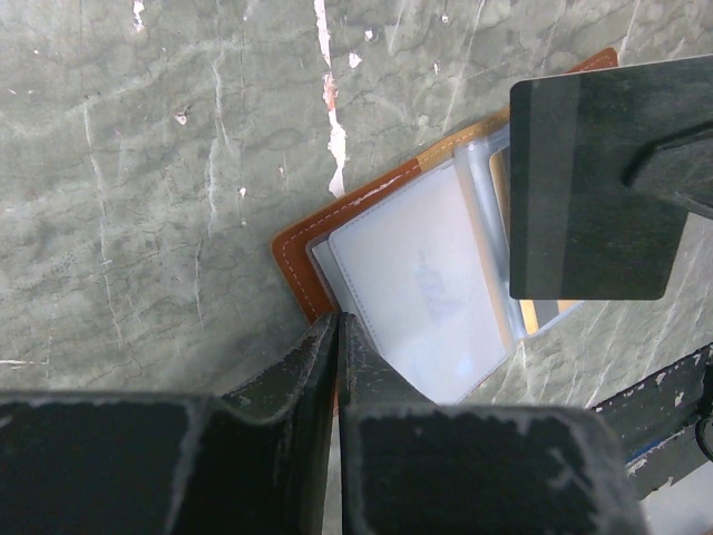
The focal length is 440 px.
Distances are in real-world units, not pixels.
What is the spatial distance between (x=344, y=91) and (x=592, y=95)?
71 millimetres

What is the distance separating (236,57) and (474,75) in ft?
0.271

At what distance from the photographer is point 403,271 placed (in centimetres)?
15.3

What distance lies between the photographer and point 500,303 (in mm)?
181

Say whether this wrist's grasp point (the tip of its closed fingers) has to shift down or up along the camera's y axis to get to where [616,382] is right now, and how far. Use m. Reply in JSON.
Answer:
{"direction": "down", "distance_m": 0.050}

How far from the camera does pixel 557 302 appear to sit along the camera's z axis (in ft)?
0.640

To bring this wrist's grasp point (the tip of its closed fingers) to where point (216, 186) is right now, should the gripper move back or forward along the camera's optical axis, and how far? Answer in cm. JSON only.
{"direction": "back", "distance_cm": 2.3}

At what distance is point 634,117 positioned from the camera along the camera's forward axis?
0.401ft

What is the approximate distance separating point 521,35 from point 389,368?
134mm

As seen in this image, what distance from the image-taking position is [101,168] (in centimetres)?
11.2

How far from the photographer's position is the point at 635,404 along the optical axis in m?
0.281

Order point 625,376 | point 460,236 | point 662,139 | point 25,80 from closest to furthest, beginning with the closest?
point 25,80 → point 662,139 → point 460,236 → point 625,376

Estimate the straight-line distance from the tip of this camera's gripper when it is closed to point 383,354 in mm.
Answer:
16

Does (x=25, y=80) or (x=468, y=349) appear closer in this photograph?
(x=25, y=80)

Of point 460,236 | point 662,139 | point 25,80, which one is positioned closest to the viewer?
point 25,80

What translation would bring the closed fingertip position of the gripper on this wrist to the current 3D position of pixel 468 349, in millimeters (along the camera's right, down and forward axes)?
(45, 14, 29)

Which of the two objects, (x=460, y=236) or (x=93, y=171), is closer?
(x=93, y=171)

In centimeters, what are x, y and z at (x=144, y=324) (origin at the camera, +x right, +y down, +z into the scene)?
(-6.2, 1.6, 12.8)

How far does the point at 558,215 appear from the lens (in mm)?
145

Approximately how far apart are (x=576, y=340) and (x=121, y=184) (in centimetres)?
22.1

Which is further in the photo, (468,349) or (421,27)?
(468,349)

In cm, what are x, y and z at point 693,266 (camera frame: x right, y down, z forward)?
(20.5, -0.2, 26.2)

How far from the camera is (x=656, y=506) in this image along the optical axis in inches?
13.64

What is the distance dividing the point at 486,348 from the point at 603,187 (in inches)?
3.13

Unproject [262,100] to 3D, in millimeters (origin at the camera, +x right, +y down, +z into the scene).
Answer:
(-27, -48, 124)

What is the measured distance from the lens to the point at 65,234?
0.112m

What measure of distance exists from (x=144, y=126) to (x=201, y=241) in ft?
0.112
